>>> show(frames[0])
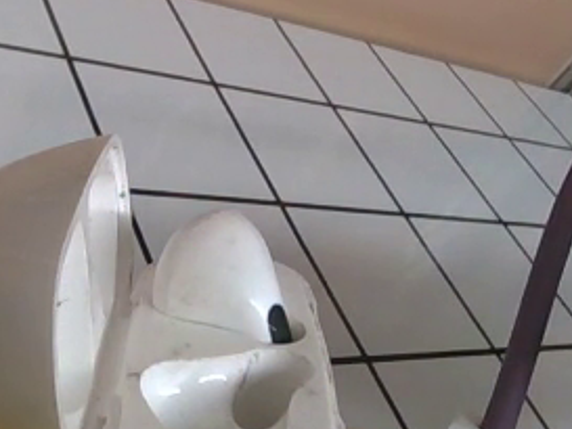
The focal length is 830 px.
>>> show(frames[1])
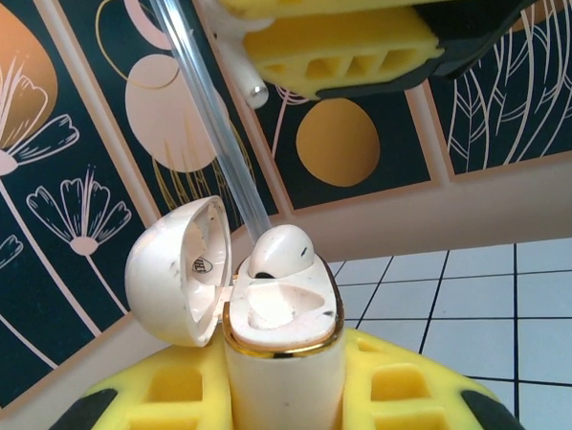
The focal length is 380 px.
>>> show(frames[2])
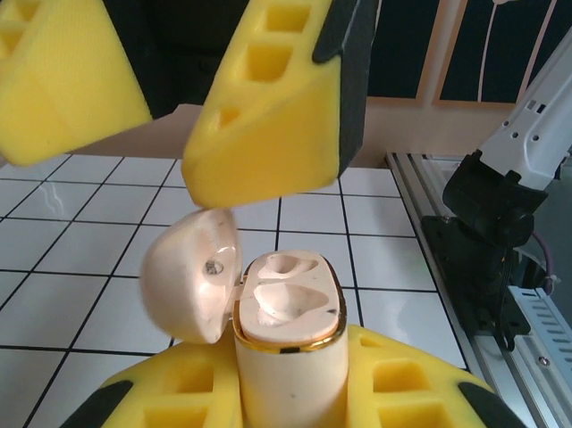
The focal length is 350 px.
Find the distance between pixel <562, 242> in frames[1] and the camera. Roughly 22 inches.
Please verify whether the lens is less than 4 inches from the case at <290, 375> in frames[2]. yes
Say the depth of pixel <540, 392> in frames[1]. Pixel <540, 392> in frames[1] sits about 14 inches away.
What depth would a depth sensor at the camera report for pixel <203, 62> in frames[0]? It's 21 inches away.
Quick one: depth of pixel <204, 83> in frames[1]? 33 inches, roughly.
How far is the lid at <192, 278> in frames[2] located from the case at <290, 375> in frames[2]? The distance is about 1 inch.
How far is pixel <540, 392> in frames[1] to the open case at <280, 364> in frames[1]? Roughly 16 inches in a straight line.
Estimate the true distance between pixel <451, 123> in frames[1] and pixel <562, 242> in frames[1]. Looks like 10 inches.
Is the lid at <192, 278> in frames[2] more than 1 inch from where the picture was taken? yes
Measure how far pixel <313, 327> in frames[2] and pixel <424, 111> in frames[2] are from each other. I'd say 27 inches.
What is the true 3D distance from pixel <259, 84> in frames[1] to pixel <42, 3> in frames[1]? Around 28 inches, point to point.
